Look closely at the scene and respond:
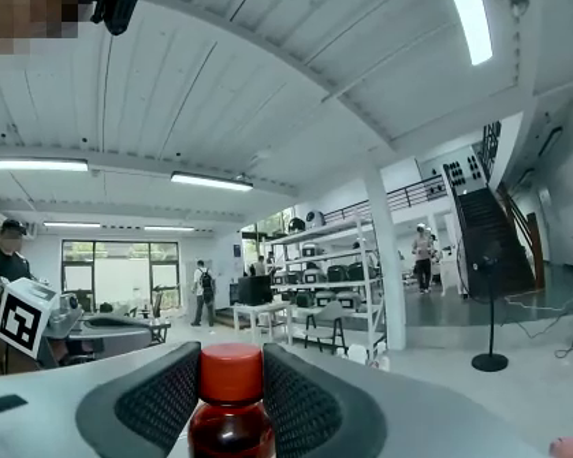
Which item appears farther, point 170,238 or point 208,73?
point 170,238

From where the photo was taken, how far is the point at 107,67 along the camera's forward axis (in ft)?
3.492

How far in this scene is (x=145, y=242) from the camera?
181.69 inches

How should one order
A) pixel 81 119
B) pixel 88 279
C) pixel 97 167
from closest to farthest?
pixel 81 119 < pixel 97 167 < pixel 88 279

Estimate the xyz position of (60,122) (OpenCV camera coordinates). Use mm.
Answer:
(-2260, -1238, 1270)

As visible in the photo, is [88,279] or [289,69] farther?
[88,279]

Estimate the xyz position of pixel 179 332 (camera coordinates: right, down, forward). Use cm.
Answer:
(-246.8, 252.2, 418.7)

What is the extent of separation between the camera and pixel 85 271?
12.686 ft

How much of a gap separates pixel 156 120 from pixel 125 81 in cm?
60.8

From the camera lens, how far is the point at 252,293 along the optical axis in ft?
10.816

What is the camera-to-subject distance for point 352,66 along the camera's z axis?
1718 mm

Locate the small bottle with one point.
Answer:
(231, 454)

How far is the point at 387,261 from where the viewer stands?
300.2cm

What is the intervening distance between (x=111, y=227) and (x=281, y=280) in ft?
14.853

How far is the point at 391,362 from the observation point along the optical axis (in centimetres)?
239.0

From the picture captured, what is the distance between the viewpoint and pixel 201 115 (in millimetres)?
1989

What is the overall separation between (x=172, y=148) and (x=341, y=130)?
7.286 ft

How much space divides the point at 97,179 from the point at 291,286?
12.448ft
